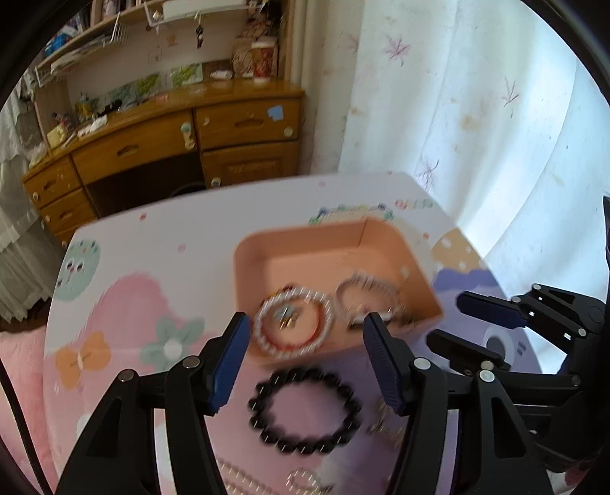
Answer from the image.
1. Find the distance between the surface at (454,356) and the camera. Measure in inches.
About 4.2 inches.
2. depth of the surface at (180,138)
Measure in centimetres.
About 59.5 centimetres.
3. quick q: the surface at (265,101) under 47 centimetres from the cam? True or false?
False.
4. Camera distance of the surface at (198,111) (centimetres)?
About 54.9 centimetres.
